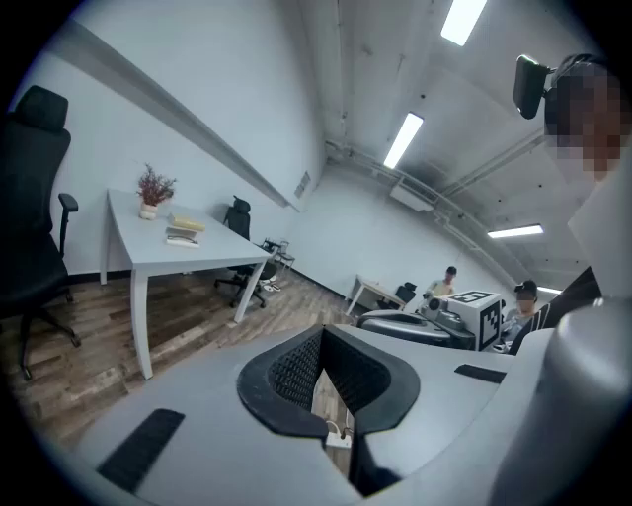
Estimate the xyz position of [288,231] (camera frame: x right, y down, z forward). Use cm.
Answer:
(-84.7, -51.0, 392.4)

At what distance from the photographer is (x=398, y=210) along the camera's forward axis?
353.4 cm

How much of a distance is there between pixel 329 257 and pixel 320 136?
109.83 inches

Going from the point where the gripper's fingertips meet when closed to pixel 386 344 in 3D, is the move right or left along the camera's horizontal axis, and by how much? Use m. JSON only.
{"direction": "right", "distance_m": 0.029}

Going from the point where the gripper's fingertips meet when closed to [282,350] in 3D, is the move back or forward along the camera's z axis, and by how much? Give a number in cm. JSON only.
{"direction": "back", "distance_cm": 4.3}

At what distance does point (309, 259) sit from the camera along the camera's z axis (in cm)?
383.2

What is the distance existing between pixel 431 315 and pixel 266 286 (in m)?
2.521

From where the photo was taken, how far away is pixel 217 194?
1514 mm

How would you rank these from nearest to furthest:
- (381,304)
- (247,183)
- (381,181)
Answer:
(247,183)
(381,304)
(381,181)

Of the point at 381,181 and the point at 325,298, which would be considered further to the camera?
the point at 381,181

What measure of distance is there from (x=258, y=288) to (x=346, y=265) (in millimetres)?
2272

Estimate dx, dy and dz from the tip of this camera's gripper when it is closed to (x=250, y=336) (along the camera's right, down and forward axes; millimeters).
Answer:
(-674, 764, 1114)

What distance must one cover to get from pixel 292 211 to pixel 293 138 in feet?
6.218

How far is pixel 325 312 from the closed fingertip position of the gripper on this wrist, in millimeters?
2626

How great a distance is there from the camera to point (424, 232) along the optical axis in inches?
134.65

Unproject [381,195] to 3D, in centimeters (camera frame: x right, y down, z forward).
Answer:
(160.1, -145.4, 360.1)

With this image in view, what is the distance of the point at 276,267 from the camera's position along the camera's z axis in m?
1.974

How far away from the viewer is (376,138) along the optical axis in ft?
7.704

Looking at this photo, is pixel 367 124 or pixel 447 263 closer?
pixel 367 124

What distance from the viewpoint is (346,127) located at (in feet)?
7.819

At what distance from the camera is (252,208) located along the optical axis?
225.5 centimetres

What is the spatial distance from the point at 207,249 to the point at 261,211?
2006 mm

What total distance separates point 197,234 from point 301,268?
313.1cm

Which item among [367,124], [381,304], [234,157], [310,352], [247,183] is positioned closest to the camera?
[310,352]

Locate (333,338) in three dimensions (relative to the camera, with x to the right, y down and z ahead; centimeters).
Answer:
(0.9, 6.1, 9.4)

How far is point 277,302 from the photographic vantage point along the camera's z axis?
2072 millimetres
